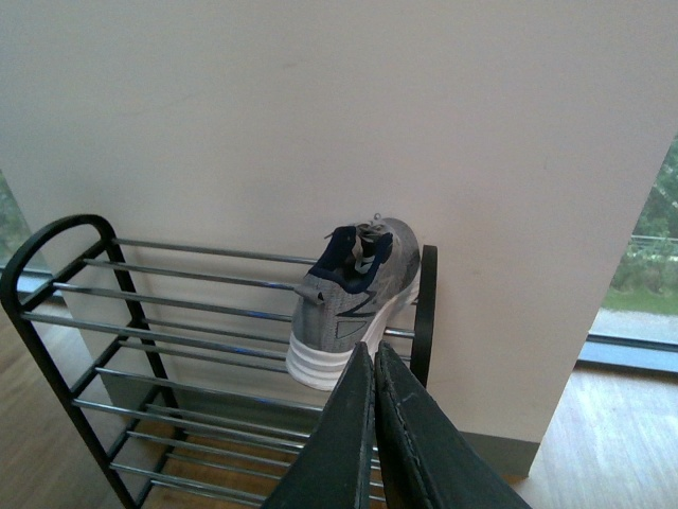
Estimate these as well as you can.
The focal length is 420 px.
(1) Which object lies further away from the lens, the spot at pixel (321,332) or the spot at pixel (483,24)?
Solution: the spot at pixel (483,24)
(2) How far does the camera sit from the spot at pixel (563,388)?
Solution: roughly 677 mm
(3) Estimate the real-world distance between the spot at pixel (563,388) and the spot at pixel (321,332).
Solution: roughly 519 mm
